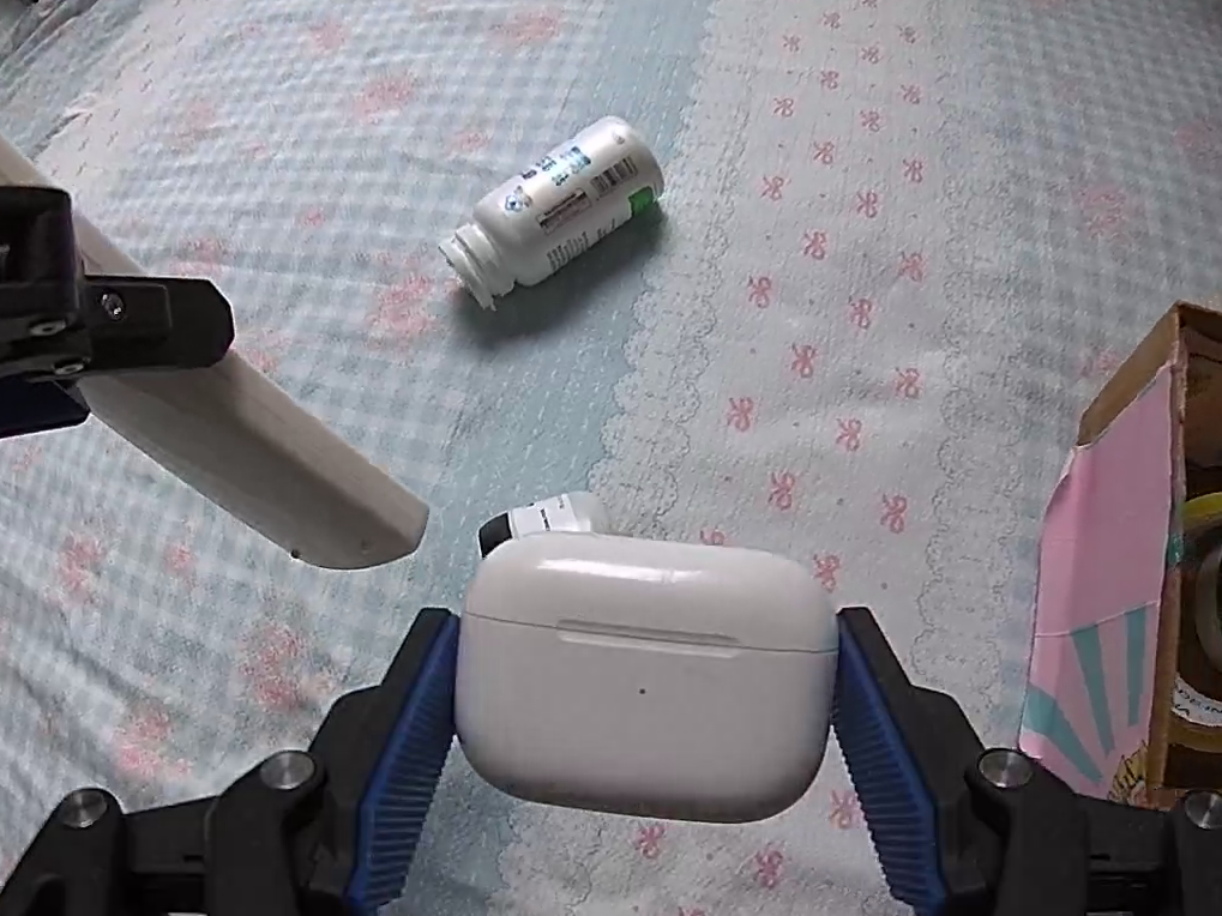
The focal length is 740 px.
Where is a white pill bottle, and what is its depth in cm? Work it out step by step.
Location: (561, 215)
Edges: (456, 277), (649, 148)
Size in pixels = √((649 − 456)² + (277 − 148)²) = 232 px
Physical size ≈ 10.8 cm
Distance from the camera = focal length × physical size / size in pixels = 740 × 10.8 / 232 = 34.4 cm
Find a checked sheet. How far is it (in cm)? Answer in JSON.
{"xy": [351, 17], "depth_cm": 46.4}
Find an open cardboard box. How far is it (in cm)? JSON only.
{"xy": [1131, 568], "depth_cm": 20.3}
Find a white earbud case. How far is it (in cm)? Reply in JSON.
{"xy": [639, 688], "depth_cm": 10.0}
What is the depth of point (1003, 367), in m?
0.307
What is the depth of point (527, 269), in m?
0.333
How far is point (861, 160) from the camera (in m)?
0.356
